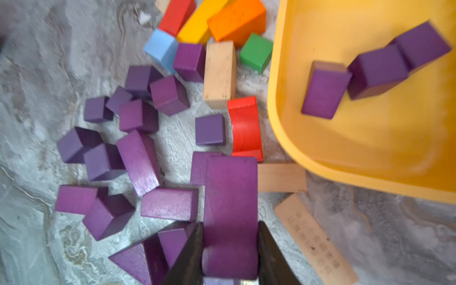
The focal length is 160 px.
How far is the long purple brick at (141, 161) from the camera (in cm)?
16.8
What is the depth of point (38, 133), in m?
0.238
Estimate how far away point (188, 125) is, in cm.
19.3
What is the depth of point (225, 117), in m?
0.185
